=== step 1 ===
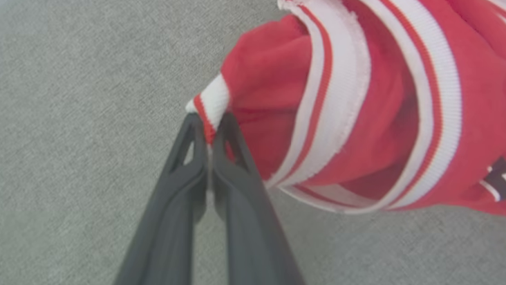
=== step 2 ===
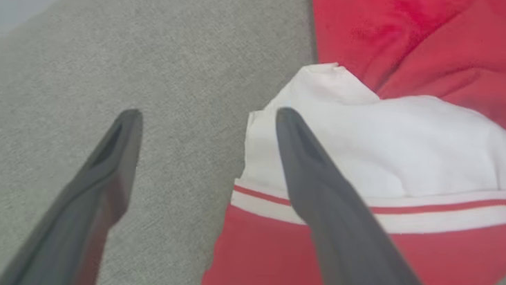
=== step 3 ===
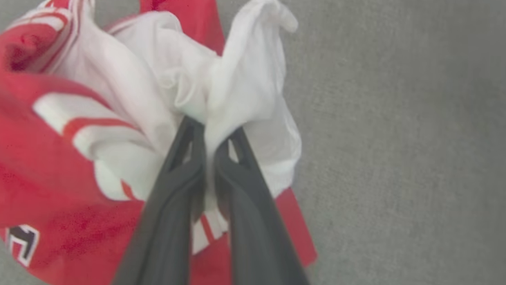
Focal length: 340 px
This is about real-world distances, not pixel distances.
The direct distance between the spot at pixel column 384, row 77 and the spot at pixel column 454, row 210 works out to 9.4 cm.
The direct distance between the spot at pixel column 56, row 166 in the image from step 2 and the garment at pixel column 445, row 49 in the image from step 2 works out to 28.6 cm.
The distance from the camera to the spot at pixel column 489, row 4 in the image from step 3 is 26.8 cm.
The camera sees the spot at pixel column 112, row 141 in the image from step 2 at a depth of 8.6 cm.
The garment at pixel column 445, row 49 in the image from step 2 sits 20.8 cm from the camera.
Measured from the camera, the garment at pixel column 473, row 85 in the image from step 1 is 11.0 cm away.
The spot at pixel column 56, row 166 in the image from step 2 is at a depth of 25.8 cm.
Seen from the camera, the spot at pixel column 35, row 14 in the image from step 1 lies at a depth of 25.1 cm.
